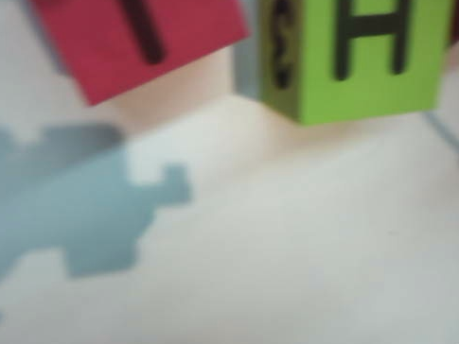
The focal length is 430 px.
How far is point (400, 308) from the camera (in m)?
0.254
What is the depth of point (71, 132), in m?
0.168
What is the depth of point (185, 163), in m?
0.185
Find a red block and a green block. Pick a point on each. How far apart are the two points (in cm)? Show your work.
Red block: at (118, 36), depth ≈ 11.5 cm
Green block: at (349, 52), depth ≈ 13.5 cm
Offset across the image ≈ 6.6 cm
Depth offset = 13.5 − 11.5 = 2.0 cm
Distance = √(offset across the image² + depth offset²) = √(6.6² + 2.0²) = 6.9 cm
